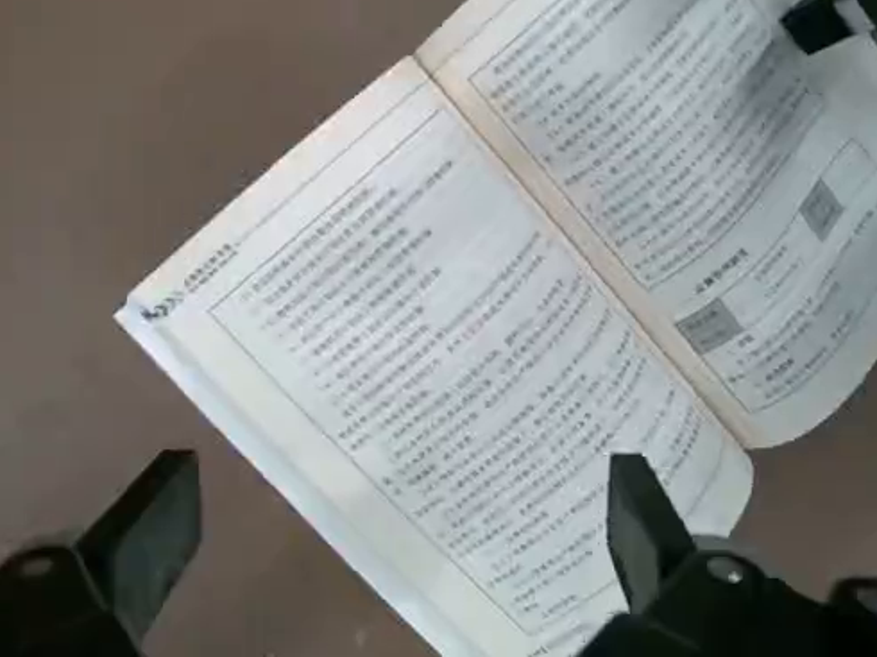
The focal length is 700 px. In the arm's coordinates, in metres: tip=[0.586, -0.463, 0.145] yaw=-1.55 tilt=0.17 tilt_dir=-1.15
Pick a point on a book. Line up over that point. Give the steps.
Book: pixel (611, 222)
Spot straight below the gripper: (382, 354)
Gap right in the picture ≈ 0.096 m
Gap up in the picture ≈ 0.048 m
Picture right, in the arm's axes = (cos(yaw), sin(yaw)) = (cos(-1.55), sin(-1.55)) = (0.021, -1.000)
Picture up, in the arm's axes = (-sin(yaw), cos(yaw)) = (1.000, 0.021)
Move = gap right × picture right + gap up × picture up = 0.096 × (0.021, -1.000) + 0.048 × (1.000, 0.021) = (0.050, -0.095) m
New position = tip + move = (0.586, -0.463) + (0.050, -0.095) = (0.636, -0.558) m
Length of the move = √(0.050² + (-0.095)²) = 0.107 m
Lined up before moving (within 0.02 m)? 0.107 ≥ 0.02, so no
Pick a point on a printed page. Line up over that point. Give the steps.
Printed page: pixel (383, 324)
Spot straight below the gripper: (382, 354)
Gap right in the picture ≈ 0.000 m
Gap up in the picture ≈ 0.011 m
Picture right, in the arm's axes = (cos(yaw), sin(yaw)) = (cos(-1.55), sin(-1.55)) = (0.021, -1.000)
Picture up, in the arm's axes = (-sin(yaw), cos(yaw)) = (1.000, 0.021)
Move = gap right × picture right + gap up × picture up = 0.000 × (0.021, -1.000) + 0.011 × (1.000, 0.021) = (0.011, 0.000) m
New position = tip + move = (0.586, -0.463) + (0.011, 0.000) = (0.597, -0.463) m
Length of the move = √(0.011² + 0.000²) = 0.011 m
Lined up before moving (within 0.02 m)? 0.011 < 0.02, so yes
